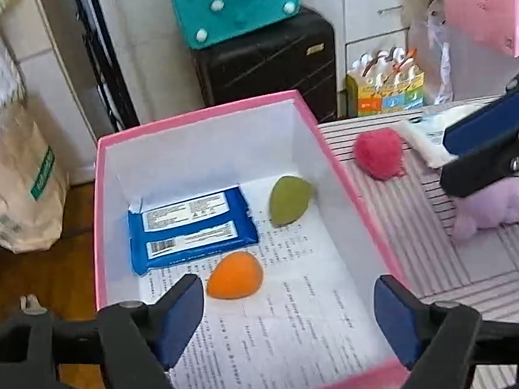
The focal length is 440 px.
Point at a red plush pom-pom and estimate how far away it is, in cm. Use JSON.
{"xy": [377, 152], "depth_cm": 47.1}
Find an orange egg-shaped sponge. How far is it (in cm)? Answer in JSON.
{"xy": [238, 276], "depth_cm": 37.5}
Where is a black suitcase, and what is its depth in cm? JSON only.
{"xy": [289, 54], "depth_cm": 104.1}
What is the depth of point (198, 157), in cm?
44.7
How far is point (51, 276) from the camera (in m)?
1.183
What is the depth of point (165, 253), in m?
0.408
